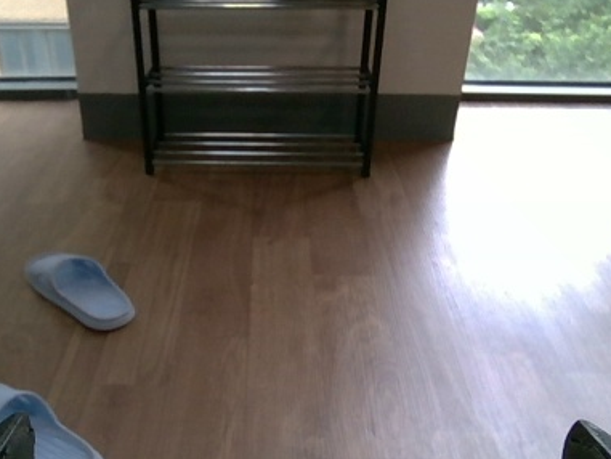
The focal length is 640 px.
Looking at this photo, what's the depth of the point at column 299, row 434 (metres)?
It's roughly 0.751 metres from the lens.

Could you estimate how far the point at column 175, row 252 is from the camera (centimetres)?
110.8 centimetres.

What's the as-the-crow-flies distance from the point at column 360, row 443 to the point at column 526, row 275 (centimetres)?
Estimated: 50.3 centimetres.

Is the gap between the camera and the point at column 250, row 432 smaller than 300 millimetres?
no

